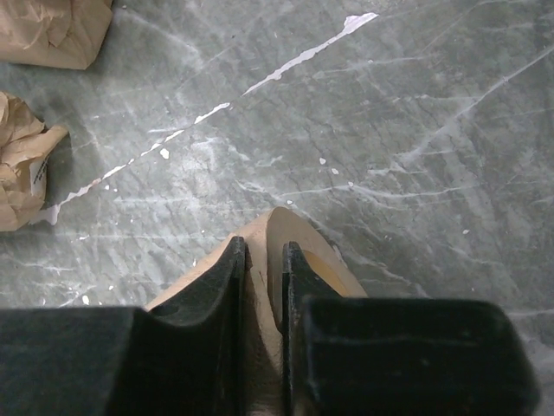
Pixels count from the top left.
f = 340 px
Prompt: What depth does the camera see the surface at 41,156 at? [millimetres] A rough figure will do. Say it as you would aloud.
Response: two hundred fifty-three millimetres

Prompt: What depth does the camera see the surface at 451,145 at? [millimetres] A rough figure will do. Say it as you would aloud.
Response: two hundred five millimetres

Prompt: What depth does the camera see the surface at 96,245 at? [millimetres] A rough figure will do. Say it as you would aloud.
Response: two hundred seventy-nine millimetres

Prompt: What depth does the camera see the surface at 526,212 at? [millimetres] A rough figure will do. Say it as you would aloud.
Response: one hundred ninety-four millimetres

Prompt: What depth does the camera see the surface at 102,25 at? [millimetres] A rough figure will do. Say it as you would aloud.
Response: two hundred sixty-three millimetres

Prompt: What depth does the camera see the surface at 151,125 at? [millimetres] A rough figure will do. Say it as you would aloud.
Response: two hundred sixty-four millimetres

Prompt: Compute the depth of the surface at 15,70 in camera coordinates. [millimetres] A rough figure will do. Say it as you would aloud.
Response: three hundred three millimetres

